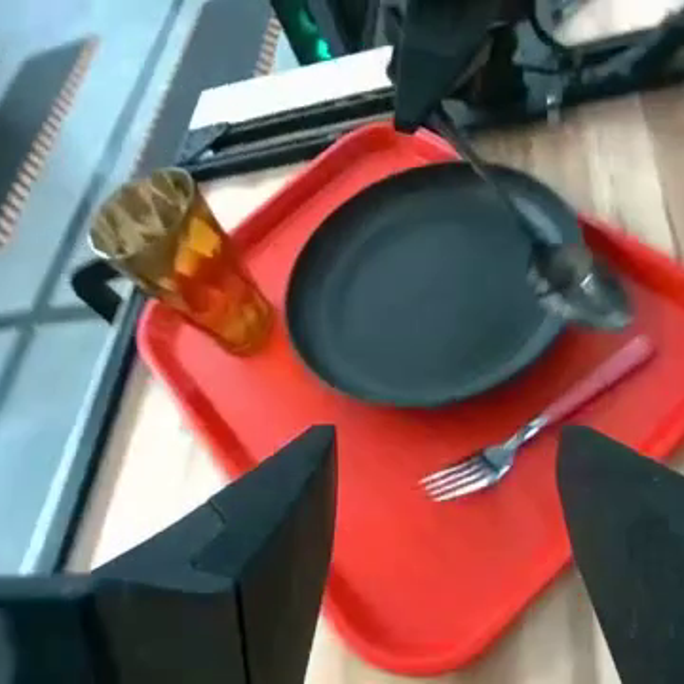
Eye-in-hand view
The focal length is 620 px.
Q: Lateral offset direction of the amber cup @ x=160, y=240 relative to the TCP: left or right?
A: left
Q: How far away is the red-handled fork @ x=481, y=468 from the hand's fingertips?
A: 0.340 m
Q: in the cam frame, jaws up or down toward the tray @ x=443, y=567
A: down
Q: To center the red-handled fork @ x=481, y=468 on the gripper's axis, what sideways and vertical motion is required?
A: 0.048 m right; 0.176 m down
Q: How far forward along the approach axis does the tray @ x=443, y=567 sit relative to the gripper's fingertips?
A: 0.243 m
